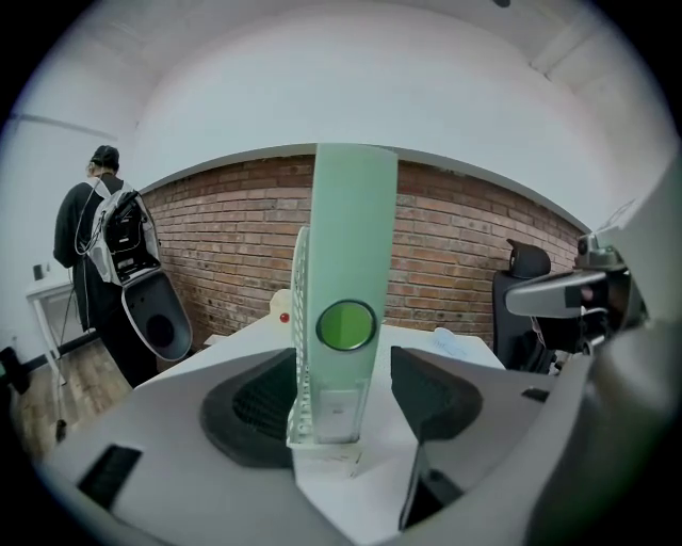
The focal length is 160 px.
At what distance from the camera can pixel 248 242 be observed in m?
0.77

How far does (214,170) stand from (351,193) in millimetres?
1171

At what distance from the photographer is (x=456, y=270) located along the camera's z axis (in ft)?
2.24

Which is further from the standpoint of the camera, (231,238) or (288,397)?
(231,238)

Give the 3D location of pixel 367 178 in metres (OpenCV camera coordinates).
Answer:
(0.011, -0.044, 0.069)

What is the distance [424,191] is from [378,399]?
2.582 ft

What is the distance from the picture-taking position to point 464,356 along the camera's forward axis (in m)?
0.38

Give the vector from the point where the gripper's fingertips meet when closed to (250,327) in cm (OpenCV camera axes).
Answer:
(-30.9, 12.9, 35.1)

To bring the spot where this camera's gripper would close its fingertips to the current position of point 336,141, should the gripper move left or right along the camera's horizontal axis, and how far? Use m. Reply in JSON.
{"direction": "left", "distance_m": 0.039}

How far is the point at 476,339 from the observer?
463mm

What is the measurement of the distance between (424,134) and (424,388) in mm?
782

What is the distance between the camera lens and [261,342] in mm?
399

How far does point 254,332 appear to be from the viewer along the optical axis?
442mm

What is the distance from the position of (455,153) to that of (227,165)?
1.15 metres

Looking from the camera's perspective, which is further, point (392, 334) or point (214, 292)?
point (214, 292)

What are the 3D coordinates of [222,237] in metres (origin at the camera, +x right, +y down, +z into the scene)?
(-0.697, -0.197, 0.780)

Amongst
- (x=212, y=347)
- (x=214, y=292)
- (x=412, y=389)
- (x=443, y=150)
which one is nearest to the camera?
(x=412, y=389)

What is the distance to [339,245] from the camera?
75 mm

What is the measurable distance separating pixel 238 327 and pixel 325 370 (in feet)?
3.44

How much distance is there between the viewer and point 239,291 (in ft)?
2.68

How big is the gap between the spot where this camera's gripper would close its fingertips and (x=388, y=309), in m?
0.68

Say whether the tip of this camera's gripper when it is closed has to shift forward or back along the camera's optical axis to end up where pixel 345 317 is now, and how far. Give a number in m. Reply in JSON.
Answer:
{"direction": "back", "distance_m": 0.029}

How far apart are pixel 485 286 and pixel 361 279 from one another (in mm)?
943

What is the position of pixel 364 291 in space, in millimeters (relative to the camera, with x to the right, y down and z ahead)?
(10, 10, 79)

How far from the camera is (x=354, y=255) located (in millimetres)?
76

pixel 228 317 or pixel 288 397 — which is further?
pixel 228 317

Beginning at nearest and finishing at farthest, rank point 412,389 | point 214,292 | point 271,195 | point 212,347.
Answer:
1. point 412,389
2. point 212,347
3. point 271,195
4. point 214,292
